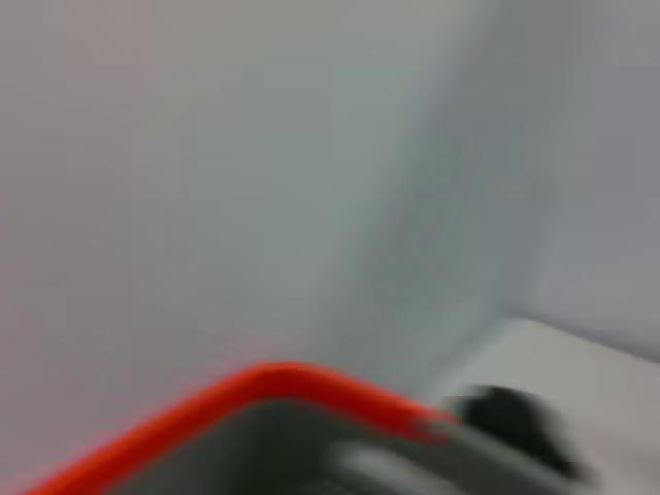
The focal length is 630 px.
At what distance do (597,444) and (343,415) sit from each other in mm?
376

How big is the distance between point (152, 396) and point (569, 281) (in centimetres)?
69.6

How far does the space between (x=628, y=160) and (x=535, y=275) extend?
0.189 metres

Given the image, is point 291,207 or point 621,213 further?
point 621,213

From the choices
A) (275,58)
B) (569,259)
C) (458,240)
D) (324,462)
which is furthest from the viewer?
(569,259)

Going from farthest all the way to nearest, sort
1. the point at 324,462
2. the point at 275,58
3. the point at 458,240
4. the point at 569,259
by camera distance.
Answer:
the point at 569,259, the point at 458,240, the point at 324,462, the point at 275,58

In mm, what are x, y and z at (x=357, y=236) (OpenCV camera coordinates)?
(24, -11, 444)

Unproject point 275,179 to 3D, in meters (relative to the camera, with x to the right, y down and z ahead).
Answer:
(-0.027, -0.041, 0.353)

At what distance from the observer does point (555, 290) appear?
0.901 m

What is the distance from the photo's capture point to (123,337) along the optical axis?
12.38 inches

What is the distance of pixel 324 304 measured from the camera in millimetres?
441

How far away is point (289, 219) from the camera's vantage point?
14.79 inches

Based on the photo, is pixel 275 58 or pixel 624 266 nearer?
pixel 275 58

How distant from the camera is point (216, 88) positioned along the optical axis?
0.985 ft

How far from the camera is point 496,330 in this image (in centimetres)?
79.6

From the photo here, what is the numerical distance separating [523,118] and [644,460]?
0.373 metres

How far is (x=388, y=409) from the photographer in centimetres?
41.6

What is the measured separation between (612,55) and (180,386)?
659 mm

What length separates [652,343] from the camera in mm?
846

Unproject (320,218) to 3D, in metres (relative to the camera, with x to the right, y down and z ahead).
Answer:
(-0.002, -0.022, 0.400)

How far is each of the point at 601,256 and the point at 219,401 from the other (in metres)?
0.643

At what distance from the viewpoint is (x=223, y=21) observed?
289 millimetres

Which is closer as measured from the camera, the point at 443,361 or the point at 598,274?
the point at 443,361
